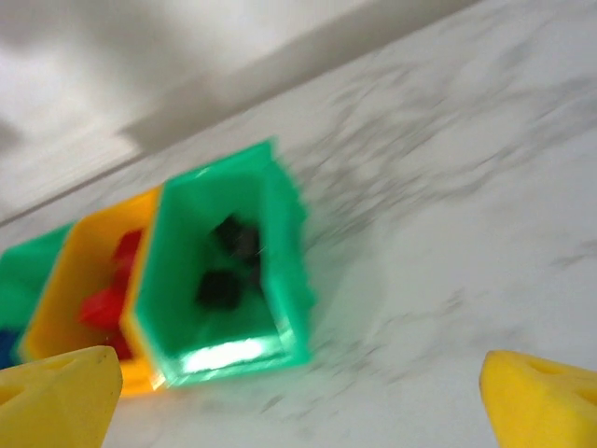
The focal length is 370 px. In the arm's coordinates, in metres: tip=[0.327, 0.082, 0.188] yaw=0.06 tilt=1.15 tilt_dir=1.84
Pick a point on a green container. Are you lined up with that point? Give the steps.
Green container: at (181, 249)
Spot straight below the gripper: below the picture
Gap right in the picture: about -0.176 m
Gap up in the picture: about 0.163 m
Picture right, in the arm's axes = (cos(yaw), sin(yaw)) = (cos(0.06), sin(0.06)) = (0.998, 0.060)
Picture up, in the arm's axes = (-sin(yaw), cos(yaw)) = (-0.060, 0.998)
Move = gap right * picture right + gap up * picture up = -0.176 * (0.998, 0.060) + 0.163 * (-0.060, 0.998) = (-0.185, 0.152) m
Goal = tip + move = (0.327, 0.082) + (-0.185, 0.152) = (0.142, 0.234) m
Length of the move = sqrt((-0.185)^2 + 0.152^2) = 0.239 m
Lined up (within 0.02 m)? 0.239 >= 0.02, so no
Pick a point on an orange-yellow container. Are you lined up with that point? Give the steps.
Orange-yellow container: at (84, 268)
Spot straight below the gripper: below the picture
Gap right in the picture: about -0.297 m
Gap up in the picture: about 0.170 m
Picture right, in the arm's axes = (cos(yaw), sin(yaw)) = (cos(0.06), sin(0.06)) = (0.998, 0.060)
Picture up, in the arm's axes = (-sin(yaw), cos(yaw)) = (-0.060, 0.998)
Move = gap right * picture right + gap up * picture up = -0.297 * (0.998, 0.060) + 0.170 * (-0.060, 0.998) = (-0.307, 0.152) m
Goal = tip + move = (0.327, 0.082) + (-0.307, 0.152) = (0.020, 0.234) m
Length of the move = sqrt((-0.307)^2 + 0.152^2) = 0.343 m
Lined up (within 0.02 m)? 0.343 >= 0.02, so no
